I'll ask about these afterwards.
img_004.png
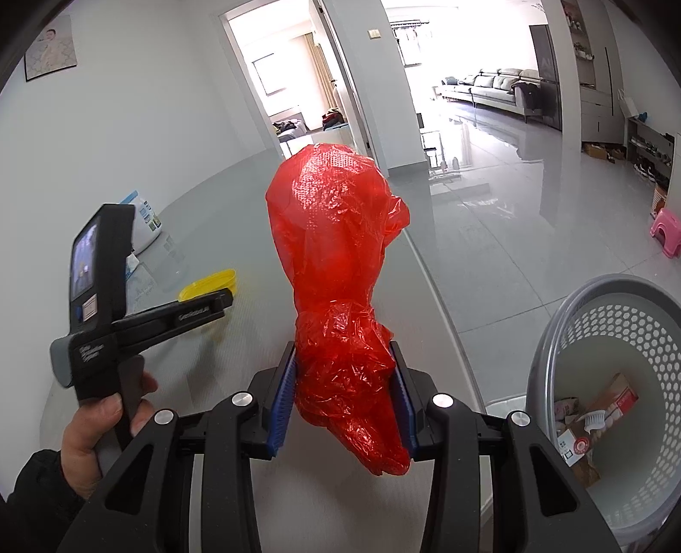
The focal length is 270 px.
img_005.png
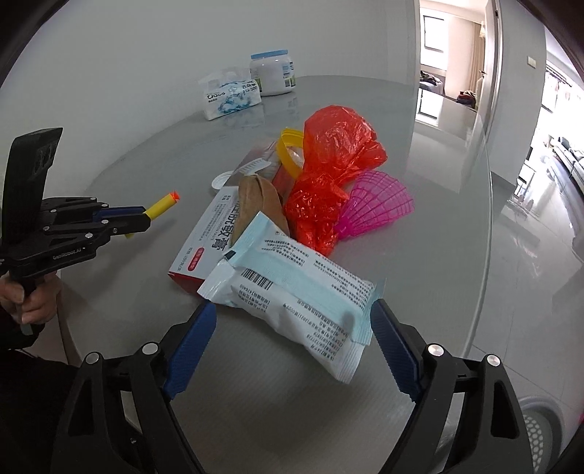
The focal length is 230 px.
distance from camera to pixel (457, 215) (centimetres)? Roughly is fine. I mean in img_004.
157
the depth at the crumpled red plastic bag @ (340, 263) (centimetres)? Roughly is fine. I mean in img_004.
11
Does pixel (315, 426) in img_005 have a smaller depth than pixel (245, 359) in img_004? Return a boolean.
True
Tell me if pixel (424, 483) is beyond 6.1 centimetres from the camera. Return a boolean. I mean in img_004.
True
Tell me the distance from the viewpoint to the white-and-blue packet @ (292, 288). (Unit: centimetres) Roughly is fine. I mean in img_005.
13
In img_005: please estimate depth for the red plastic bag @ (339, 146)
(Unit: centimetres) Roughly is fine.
18
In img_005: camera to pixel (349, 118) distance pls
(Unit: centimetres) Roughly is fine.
18
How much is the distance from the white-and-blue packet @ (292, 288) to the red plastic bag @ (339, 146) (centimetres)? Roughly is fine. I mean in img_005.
13
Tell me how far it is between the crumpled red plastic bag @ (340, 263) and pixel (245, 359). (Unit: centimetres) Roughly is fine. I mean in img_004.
16
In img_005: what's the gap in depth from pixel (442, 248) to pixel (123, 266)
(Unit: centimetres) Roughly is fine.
3
